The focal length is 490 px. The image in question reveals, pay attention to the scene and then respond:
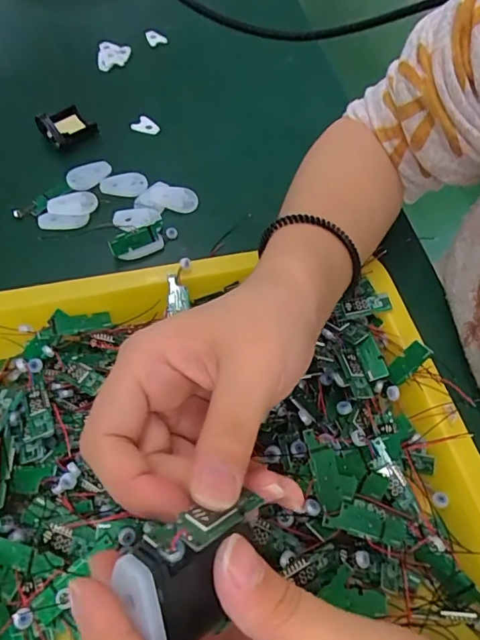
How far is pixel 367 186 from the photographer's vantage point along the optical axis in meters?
0.316

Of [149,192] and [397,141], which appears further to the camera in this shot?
[149,192]

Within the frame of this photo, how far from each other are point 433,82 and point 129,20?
422 mm

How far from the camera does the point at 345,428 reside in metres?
0.260

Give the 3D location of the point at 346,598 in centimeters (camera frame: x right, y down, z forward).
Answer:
(4.9, 12.9, 22.8)

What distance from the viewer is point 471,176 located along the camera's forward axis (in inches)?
11.52

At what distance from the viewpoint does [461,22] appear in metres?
0.243

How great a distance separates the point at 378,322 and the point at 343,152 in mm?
111

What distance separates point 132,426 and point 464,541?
7.32 inches

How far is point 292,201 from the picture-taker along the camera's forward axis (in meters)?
0.309

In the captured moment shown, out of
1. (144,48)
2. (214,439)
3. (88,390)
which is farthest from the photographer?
(144,48)

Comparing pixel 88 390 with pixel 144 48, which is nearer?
pixel 88 390

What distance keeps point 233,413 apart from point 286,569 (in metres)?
0.104

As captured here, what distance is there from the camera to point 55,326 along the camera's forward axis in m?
0.288

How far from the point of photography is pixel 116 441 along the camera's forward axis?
0.159m

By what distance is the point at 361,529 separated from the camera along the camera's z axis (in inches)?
9.23

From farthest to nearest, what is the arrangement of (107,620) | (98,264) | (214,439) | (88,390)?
1. (98,264)
2. (88,390)
3. (214,439)
4. (107,620)

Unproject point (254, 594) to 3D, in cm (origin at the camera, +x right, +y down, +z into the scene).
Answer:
(0.4, 7.5, 13.4)

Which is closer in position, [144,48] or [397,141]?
[397,141]

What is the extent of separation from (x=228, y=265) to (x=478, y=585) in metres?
0.218

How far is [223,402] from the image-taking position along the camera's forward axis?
16.5 centimetres

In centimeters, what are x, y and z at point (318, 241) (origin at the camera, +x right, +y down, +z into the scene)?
(3.7, -3.7, 23.5)

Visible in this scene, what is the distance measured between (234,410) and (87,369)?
140mm
